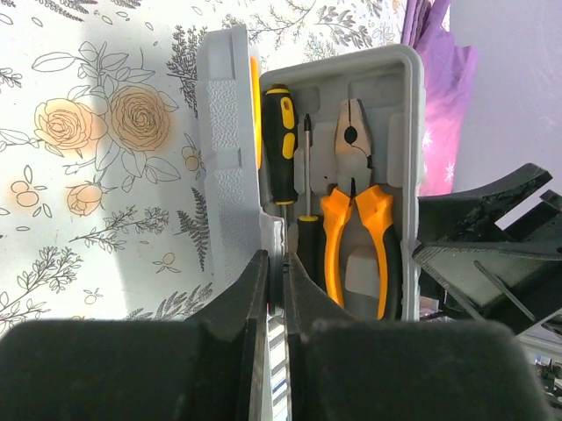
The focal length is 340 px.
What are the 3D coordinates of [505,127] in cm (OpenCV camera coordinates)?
(40.8, -16.1, 62.0)

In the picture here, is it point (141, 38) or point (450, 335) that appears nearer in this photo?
point (450, 335)

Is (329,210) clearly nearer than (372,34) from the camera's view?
Yes

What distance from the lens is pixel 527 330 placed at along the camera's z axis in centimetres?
19.8

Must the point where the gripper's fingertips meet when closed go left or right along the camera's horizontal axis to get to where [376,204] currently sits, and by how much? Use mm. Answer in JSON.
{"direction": "right", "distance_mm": 61}

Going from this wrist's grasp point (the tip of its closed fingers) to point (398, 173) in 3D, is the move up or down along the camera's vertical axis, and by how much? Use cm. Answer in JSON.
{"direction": "up", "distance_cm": 4.4}

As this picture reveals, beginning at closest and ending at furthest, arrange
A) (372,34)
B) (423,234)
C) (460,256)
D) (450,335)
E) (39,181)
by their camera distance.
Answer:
(450,335)
(39,181)
(460,256)
(423,234)
(372,34)

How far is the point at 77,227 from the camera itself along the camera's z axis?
0.603 feet

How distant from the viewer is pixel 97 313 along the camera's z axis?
0.20 m

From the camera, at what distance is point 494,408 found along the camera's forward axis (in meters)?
0.03

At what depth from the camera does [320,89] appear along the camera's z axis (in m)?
0.24

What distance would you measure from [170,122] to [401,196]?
153 millimetres

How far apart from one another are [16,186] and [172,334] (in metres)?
0.18

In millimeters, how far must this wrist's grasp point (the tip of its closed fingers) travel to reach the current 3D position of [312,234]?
107

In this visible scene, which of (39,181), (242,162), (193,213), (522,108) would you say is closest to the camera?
(242,162)

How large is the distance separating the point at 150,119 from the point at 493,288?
233 millimetres

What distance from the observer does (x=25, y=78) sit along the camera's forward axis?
0.16 meters

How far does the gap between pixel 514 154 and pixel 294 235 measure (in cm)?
56.5

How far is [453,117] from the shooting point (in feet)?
1.79

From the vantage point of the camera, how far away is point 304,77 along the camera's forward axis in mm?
233

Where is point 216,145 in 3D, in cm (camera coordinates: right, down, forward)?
(-2.8, -2.9, 14.3)

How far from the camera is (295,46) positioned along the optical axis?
0.986 feet

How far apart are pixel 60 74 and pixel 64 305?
0.12 metres

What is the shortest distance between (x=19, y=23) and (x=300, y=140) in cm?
17.1

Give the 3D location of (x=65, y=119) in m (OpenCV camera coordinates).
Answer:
(-0.112, -0.049, 0.175)

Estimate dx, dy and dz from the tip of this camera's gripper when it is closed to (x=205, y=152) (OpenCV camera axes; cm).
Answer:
(-3.0, -4.6, -0.1)

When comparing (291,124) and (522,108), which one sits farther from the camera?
(522,108)
